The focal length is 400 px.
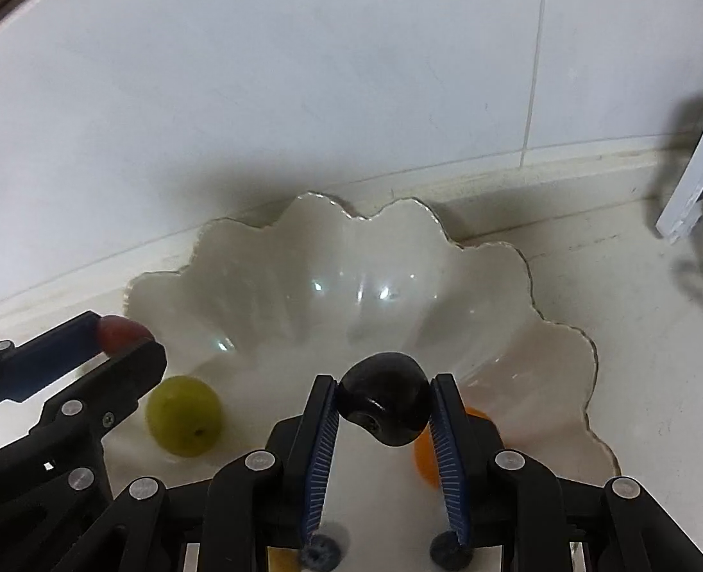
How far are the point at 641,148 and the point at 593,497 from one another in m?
0.30

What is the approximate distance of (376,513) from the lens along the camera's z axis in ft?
0.63

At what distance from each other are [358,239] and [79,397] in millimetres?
174

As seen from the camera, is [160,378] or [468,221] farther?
[468,221]

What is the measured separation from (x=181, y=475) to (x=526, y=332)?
0.22 metres

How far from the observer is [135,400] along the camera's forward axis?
0.373 feet

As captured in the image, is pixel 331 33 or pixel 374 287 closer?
pixel 331 33

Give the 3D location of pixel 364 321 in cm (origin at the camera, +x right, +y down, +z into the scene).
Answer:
(0.8, 2.2, 24.6)

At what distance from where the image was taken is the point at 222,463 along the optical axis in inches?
8.56

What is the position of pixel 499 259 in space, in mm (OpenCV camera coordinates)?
(77, -14, 194)

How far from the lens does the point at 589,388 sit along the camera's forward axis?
15.0cm

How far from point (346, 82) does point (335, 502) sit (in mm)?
228

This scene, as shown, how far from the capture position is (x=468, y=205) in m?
0.26

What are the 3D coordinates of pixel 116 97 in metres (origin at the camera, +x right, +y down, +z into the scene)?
(-0.127, -0.097, 0.165)

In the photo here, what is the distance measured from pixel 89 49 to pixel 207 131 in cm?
8.5

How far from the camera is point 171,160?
0.681 ft

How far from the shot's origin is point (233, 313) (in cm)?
24.9

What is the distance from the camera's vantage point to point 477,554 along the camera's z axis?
160mm

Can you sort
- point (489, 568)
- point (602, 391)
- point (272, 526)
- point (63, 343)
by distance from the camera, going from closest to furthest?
point (272, 526) < point (63, 343) < point (489, 568) < point (602, 391)

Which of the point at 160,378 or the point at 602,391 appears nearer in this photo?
the point at 160,378

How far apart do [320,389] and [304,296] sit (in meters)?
0.14

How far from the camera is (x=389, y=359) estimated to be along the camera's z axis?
0.12 meters

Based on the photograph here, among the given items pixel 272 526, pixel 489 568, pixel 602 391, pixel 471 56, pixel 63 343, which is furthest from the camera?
pixel 602 391
